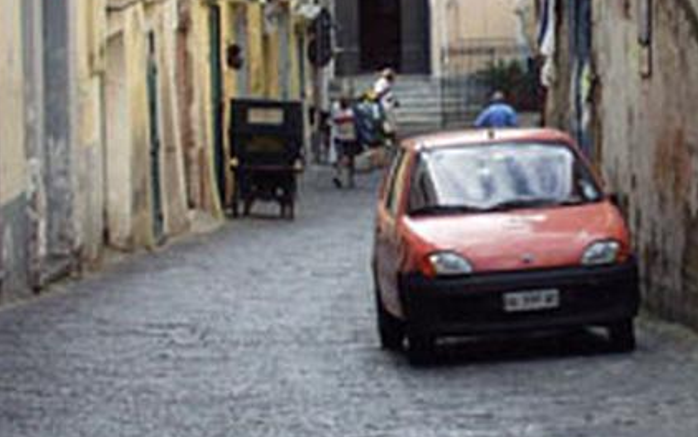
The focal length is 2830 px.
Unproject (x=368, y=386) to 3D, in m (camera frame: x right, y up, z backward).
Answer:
(0.12, -1.03, -17.47)

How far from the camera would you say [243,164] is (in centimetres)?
4129

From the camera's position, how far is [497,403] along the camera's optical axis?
631 inches

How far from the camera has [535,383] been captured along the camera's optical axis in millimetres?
17114

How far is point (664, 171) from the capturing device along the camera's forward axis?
20389 millimetres

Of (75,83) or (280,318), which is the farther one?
(75,83)

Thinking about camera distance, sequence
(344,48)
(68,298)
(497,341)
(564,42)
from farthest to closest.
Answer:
(344,48)
(564,42)
(68,298)
(497,341)

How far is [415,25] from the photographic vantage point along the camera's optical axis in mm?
66181

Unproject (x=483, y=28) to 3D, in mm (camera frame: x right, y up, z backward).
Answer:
(3136, 4413, -65723)

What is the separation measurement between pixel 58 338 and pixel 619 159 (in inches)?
213

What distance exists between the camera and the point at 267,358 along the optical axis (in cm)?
1925

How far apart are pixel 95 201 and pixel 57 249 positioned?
2447mm

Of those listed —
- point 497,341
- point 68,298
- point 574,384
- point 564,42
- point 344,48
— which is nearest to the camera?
point 574,384

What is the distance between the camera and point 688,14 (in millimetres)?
18802

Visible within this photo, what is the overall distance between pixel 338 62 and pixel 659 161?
1813 inches

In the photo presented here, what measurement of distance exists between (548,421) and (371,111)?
37504mm

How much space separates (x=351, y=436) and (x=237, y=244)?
21.5 m

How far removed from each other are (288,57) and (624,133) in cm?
3178

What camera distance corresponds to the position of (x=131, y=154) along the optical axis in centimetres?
3409

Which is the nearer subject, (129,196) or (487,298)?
(487,298)

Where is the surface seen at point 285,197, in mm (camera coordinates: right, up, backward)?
(-933, 304, -41582)

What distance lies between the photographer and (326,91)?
6107 cm

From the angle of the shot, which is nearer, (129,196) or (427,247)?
(427,247)
